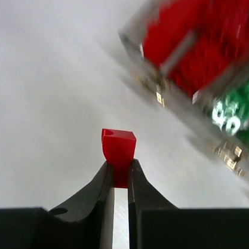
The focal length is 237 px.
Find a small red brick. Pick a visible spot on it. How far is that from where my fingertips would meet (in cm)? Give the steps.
Where the fingertips would meet: pixel (122, 165), depth ~ 14.9 cm
Small red brick: pixel (119, 146), depth ~ 13.1 cm
Forward = object depth - fingertip depth = 13.1 - 14.9 = -1.8 cm
Right of the fingertips ~ -0.2 cm
Down from the fingertips ~ -1.3 cm
Distance = sqrt(forward**2 + right**2 + down**2) = sqrt((-1.8)**2 + (-0.2)**2 + (-1.3)**2) = 2.2 cm
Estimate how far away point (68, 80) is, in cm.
23.1
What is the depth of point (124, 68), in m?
0.224
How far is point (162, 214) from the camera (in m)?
0.033
